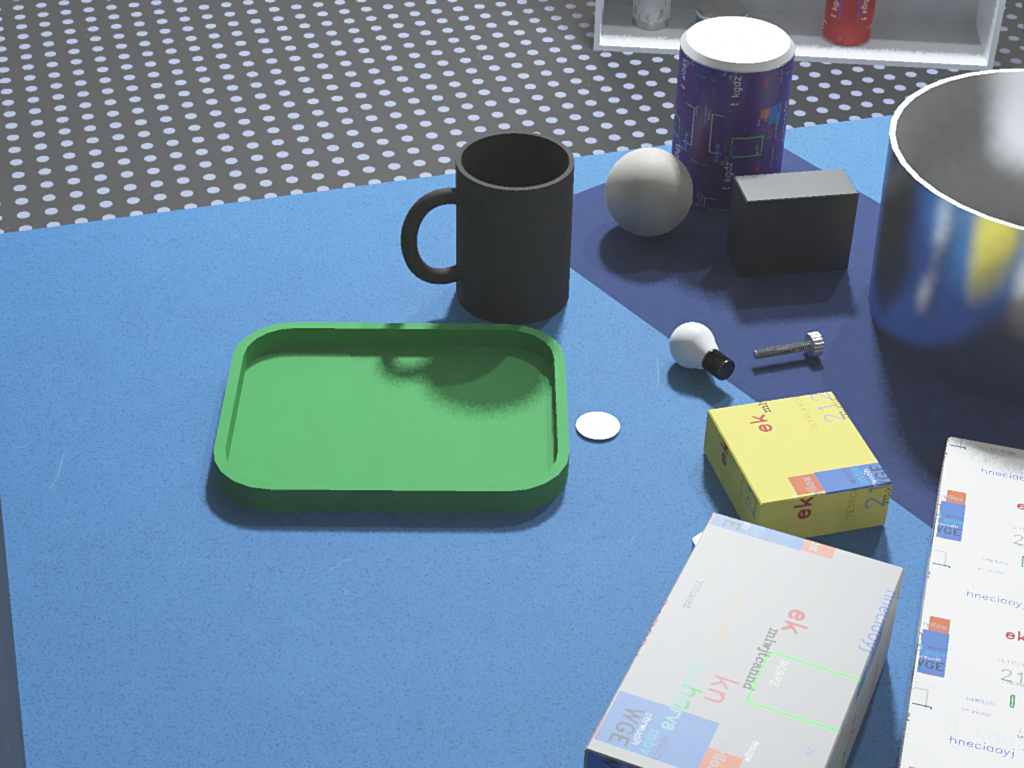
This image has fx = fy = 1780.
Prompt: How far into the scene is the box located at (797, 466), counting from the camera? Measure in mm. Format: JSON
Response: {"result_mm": 925}

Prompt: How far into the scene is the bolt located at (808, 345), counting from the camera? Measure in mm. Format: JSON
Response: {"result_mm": 1047}

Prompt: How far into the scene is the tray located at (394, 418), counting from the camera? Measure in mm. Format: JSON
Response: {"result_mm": 995}

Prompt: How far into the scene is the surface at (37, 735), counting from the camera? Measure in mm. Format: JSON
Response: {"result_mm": 809}

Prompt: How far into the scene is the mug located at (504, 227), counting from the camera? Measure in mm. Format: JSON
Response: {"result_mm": 1034}

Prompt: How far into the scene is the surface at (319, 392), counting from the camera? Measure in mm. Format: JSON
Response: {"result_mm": 1014}

